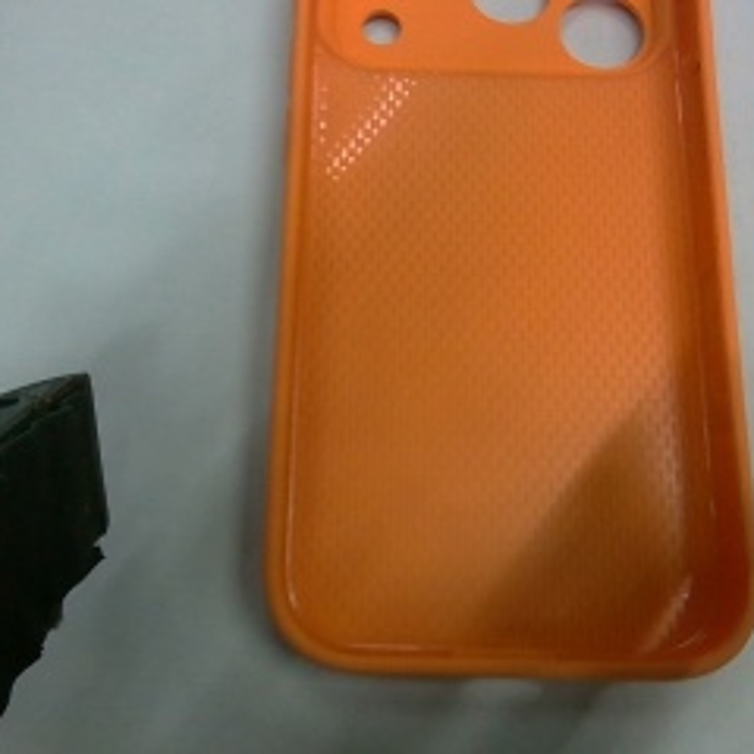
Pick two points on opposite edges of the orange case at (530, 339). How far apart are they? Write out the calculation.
Actual size ≈ 7.9 cm
Edge pixels: (281, 339), (736, 339)
Apparent size = 736 − 281 = 455 px
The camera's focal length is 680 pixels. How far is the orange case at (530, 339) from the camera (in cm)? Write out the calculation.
Distance from the camera = focal length × actual size ÷ apparent size = 680 × 7.9 ÷ 455 = 11.8 cm
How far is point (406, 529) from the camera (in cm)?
11.4
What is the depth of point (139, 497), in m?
0.116
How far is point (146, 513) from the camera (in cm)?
11.5
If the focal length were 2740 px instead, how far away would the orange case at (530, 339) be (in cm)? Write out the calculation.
Distance from the camera = focal length × actual size ÷ apparent size = 2740 × 7.9 ÷ 455 = 47.6 cm
